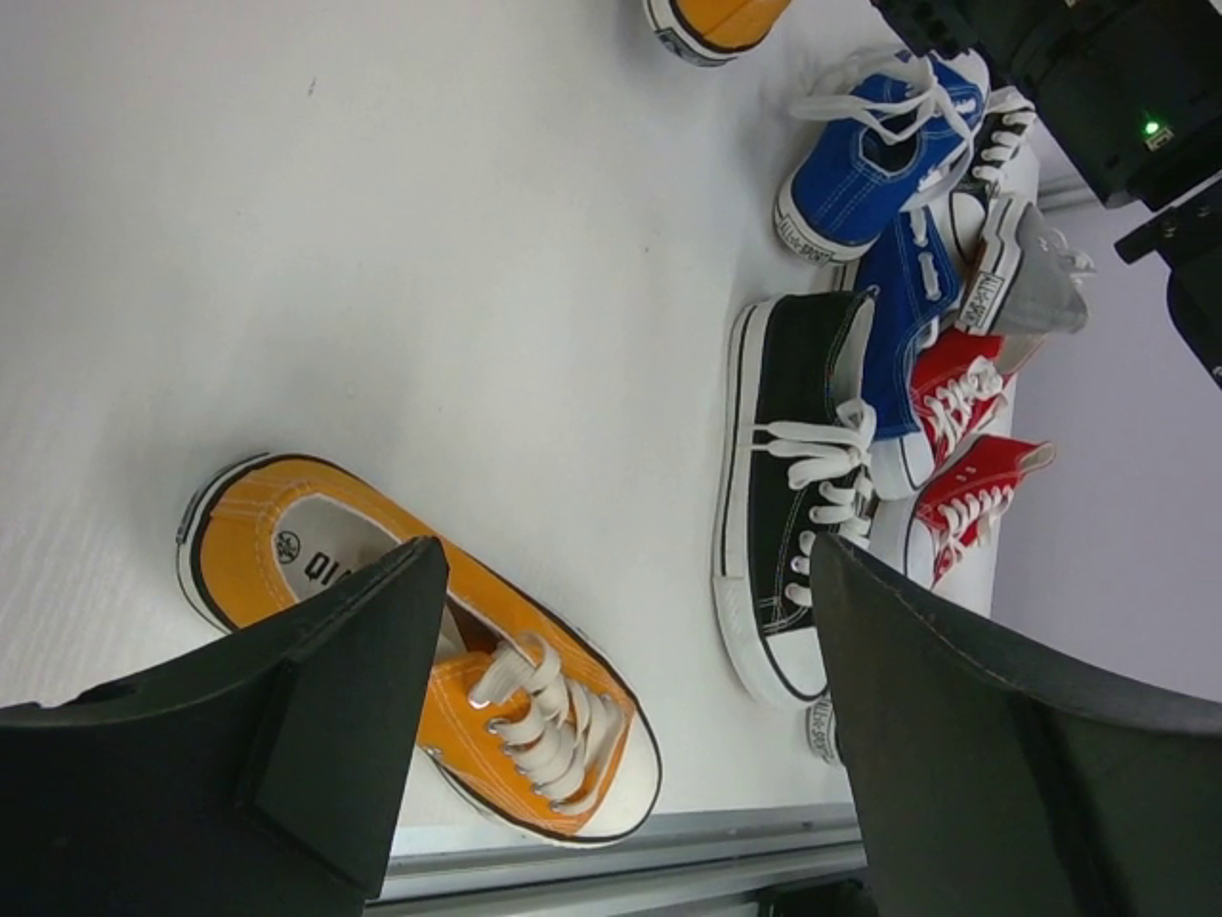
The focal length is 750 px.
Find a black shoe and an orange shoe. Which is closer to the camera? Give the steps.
Black shoe: pixel (799, 421), depth: about 43.4 cm
Orange shoe: pixel (537, 730), depth: about 26.7 cm
Depths: 26.7 < 43.4
Closer: orange shoe
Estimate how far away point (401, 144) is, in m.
0.306
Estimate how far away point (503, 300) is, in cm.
34.2
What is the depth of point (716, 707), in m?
0.454
